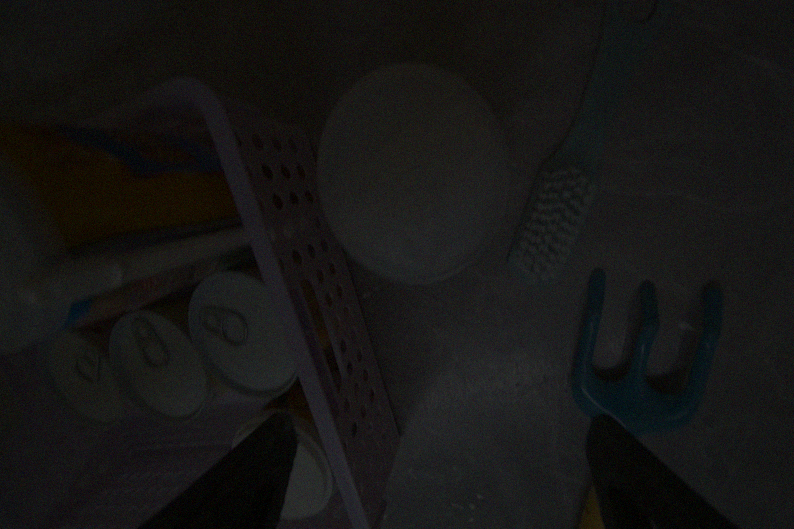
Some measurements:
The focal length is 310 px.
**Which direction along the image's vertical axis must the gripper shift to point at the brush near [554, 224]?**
Up.

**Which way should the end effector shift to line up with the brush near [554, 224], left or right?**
Right.

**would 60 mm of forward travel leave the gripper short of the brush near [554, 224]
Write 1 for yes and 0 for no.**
1

